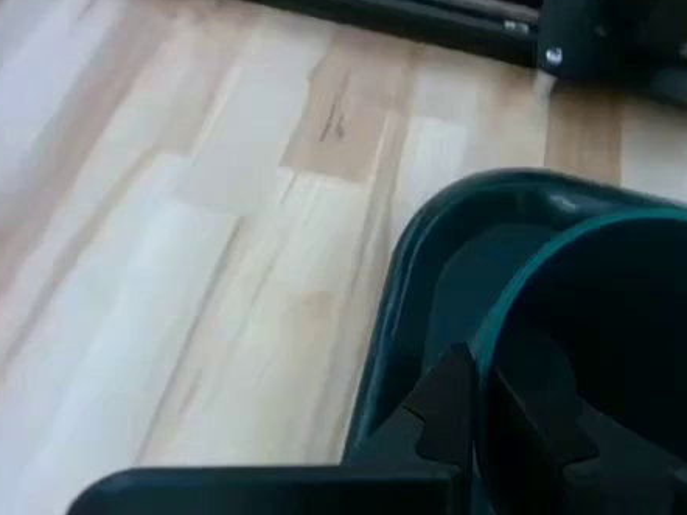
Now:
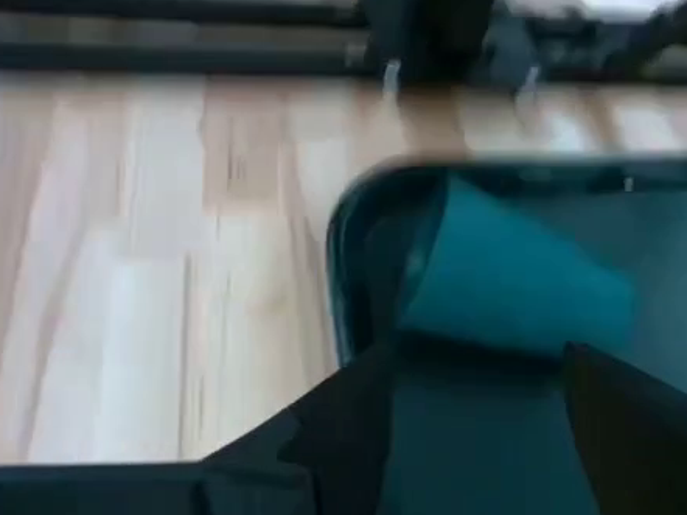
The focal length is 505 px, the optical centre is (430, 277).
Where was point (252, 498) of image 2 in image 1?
on the gripper
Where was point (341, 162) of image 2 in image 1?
[455, 153]
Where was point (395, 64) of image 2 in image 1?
[556, 55]
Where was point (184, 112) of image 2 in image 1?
[301, 53]
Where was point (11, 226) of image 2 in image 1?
[84, 132]
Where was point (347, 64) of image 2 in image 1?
[502, 39]
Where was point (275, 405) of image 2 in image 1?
[270, 428]
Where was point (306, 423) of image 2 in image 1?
on the gripper
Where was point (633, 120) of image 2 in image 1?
out of view
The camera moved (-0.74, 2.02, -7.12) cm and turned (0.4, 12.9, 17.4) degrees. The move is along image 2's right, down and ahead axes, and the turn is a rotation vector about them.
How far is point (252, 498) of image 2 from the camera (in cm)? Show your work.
In image 1: it moves with the camera, so can't triangulate
Depth by eye ≈ 4.2 cm
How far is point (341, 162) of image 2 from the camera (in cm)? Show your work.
In image 1: (455, 153)
Lens distortion: small
Without the rotation = (455, 153) rotated by (-0.4, -12.9, -17.4) degrees = (303, 170)
Parallax in x = 303 - 341 = -38 px
Pixels from centre = 303 - 430 = -127 px
Depth = (focal length * move right - pixels from centre * move ahead) / parallax = (505 * (-0.74) - (-127) * (-7.12)) / (-38) = (-373.7 - 904.24) / (-38) = -1277.94 / (-38) = 33.6 cm
